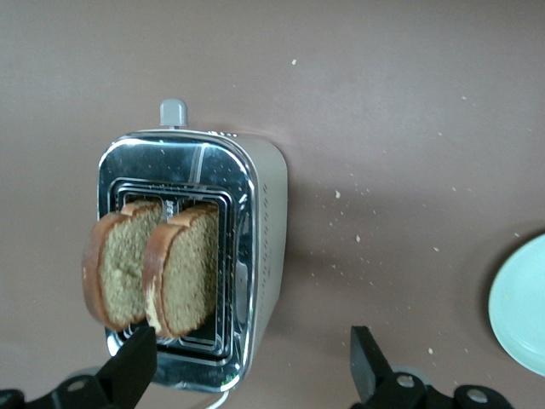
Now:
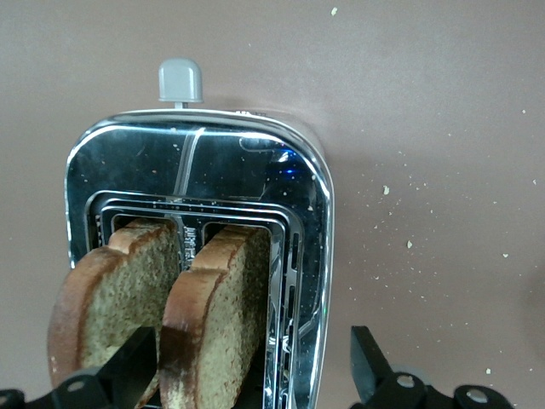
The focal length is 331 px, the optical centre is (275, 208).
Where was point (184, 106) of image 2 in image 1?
[175, 128]
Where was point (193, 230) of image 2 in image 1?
[171, 202]
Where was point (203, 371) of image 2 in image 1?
[169, 283]
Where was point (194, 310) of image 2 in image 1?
[163, 242]
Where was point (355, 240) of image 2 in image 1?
[315, 234]
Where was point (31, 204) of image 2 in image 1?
[74, 202]
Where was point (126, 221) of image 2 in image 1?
[133, 199]
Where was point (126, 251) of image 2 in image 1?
[130, 214]
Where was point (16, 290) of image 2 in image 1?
[58, 270]
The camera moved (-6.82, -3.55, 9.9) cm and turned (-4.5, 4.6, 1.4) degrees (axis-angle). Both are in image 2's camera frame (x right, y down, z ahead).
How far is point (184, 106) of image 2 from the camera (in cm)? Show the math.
In image 1: (175, 128)
Lens distortion: small
Corrected for the turn = (175, 128) rotated by (4.5, -4.6, -1.4) degrees = (140, 100)
Parallax in x = 140 − 184 = -44 px
Pixels from centre = 140 − 275 = -135 px
Depth = (focal length × move right − pixels from centre × move ahead) / parallax = (331 × (-6.82) − (-135) × 9.9) / (-44) = (-2257.42 − (-1336.5)) / (-44) = -920.92 / (-44) = 20.9 cm
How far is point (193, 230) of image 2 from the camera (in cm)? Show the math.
In image 1: (171, 202)
Lens distortion: small
Corrected for the turn = (171, 202) rotated by (4.5, -4.6, -1.4) degrees = (140, 178)
Parallax in x = 140 − 193 = -53 px
Pixels from centre = 140 − 275 = -135 px
Depth = (focal length × move right − pixels from centre × move ahead) / parallax = (331 × (-6.82) − (-135) × 9.9) / (-53) = (-2257.42 − (-1336.5)) / (-53) = -920.92 / (-53) = 17.4 cm
